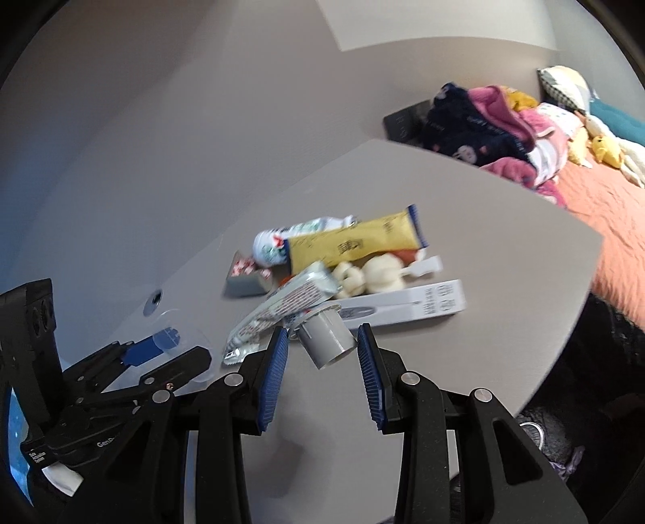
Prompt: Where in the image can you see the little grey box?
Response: (248, 278)

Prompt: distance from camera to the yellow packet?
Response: Roughly 24.2 cm.

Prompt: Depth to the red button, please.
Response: No red button in view.

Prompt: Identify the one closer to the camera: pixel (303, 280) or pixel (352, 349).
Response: Pixel (352, 349).

